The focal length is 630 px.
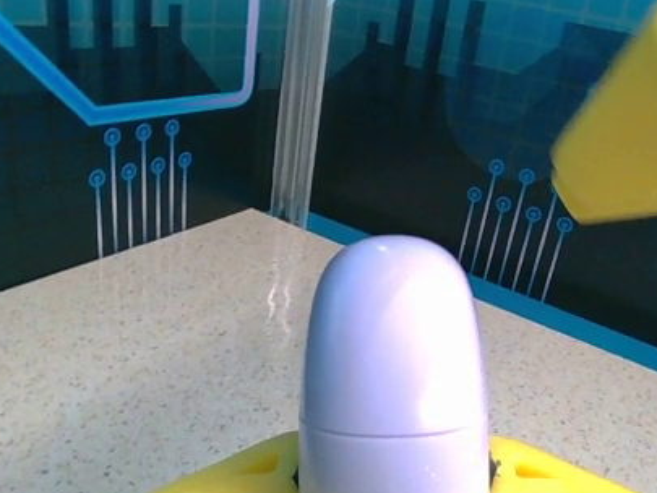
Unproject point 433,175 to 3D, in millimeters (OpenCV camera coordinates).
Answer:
(128, -85, 754)

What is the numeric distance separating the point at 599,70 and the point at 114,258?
20.89 inches

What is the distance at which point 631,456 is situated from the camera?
1.536 ft

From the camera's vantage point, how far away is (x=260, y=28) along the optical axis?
0.748m

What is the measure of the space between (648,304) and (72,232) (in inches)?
23.20

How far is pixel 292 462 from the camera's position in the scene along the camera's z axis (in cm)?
8.2

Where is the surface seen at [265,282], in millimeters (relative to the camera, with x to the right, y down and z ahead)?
(-64, 38, 664)

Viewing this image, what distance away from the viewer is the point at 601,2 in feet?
1.936

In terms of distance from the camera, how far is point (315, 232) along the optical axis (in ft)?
2.816

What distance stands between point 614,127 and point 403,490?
0.077 m

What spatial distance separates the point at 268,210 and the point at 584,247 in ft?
1.371

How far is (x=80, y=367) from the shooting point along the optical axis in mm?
506

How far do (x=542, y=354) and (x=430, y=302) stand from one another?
56.6 cm

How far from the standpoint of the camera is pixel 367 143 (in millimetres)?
798

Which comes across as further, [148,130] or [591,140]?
[148,130]

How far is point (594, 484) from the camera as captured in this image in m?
0.074

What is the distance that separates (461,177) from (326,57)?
231 millimetres

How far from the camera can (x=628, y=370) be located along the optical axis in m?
0.581

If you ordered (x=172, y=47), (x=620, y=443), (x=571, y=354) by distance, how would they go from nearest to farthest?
(x=620, y=443) → (x=571, y=354) → (x=172, y=47)

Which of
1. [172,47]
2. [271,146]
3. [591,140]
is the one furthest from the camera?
[271,146]

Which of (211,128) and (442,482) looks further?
(211,128)

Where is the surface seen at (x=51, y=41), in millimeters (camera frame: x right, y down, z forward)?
(-235, -175, 558)

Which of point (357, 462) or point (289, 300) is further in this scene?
point (289, 300)
